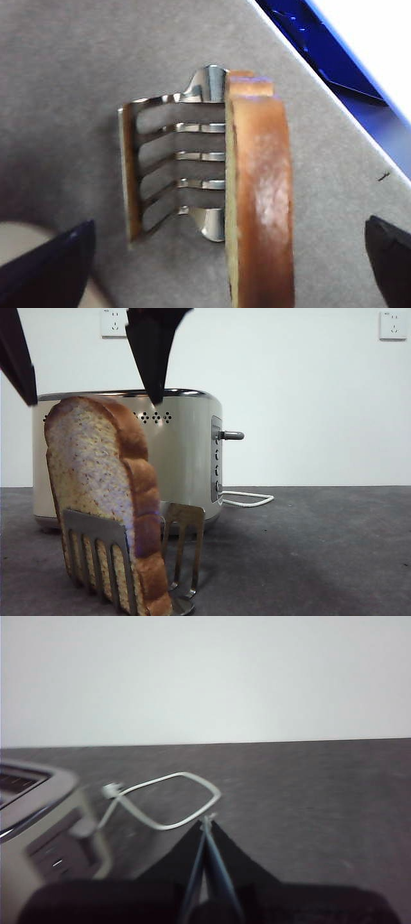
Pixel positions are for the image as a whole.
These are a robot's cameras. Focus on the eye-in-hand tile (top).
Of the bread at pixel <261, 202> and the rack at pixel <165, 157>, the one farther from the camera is the rack.
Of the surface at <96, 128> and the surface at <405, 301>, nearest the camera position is the surface at <405, 301>.
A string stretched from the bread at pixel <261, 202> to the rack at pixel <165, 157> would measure 6.4 inches.
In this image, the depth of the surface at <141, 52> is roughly 10.3 inches.
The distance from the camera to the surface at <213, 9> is 9.7 inches.
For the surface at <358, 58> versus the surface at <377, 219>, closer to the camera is the surface at <377, 219>.
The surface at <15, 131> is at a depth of 11.3 inches.
